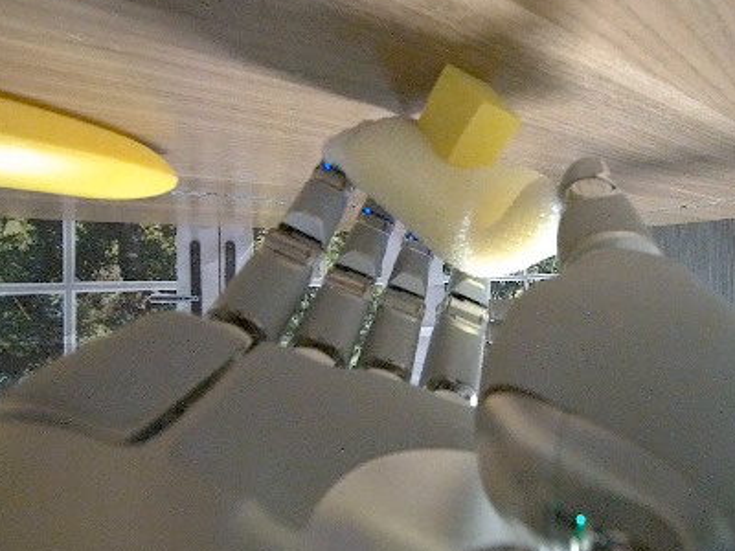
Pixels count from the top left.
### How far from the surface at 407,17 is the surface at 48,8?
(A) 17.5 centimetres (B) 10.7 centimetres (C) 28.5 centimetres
B

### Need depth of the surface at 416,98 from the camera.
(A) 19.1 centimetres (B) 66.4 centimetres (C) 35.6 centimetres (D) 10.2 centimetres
A

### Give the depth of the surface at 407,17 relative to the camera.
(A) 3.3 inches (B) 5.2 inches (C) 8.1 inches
B

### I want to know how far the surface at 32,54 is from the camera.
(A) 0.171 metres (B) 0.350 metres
A

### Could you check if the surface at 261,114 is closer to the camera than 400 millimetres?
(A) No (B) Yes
B

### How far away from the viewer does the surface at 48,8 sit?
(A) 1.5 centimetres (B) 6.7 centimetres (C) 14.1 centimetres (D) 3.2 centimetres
C

